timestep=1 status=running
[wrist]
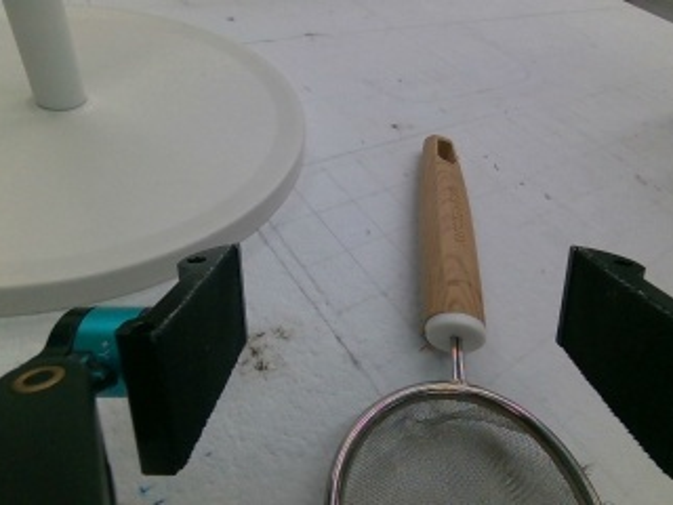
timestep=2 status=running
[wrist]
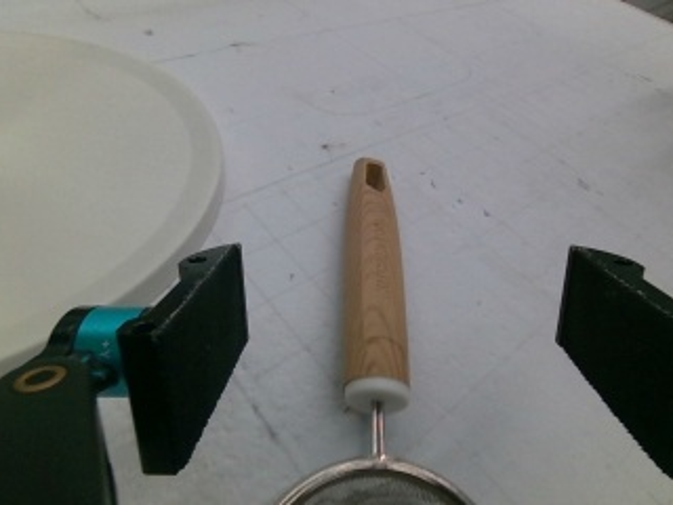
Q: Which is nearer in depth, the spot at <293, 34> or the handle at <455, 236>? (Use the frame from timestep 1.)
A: The handle at <455, 236>
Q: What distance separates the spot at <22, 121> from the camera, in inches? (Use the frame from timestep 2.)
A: 8.1in
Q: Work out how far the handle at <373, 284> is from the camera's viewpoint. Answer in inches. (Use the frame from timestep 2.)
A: 6.2in
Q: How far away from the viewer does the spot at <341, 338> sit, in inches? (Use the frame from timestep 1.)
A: 6.1in
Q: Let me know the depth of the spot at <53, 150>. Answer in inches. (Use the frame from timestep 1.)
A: 7.2in
